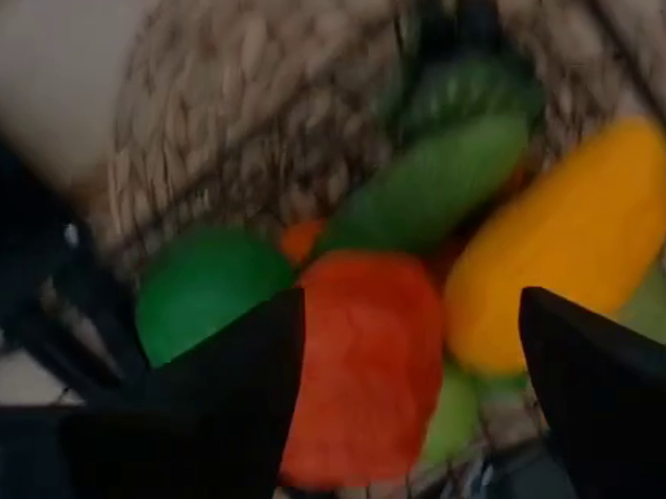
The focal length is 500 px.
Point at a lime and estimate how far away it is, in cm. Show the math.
Pixel: (206, 290)
Opposite edges: (137, 323), (268, 241)
Apparent span = sqrt((268 - 137)^2 + (323 - 241)^2) = 155 px
True span: about 6.0 cm
Depth = focal length * true span / apparent span = 500 * 6.0 / 155 = 19.4 cm
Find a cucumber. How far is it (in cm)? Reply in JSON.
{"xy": [439, 174], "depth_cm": 18.8}
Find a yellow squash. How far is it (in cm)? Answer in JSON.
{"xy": [570, 244], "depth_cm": 17.7}
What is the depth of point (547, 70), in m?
0.290
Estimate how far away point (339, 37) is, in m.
0.284
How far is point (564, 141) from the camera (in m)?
0.302
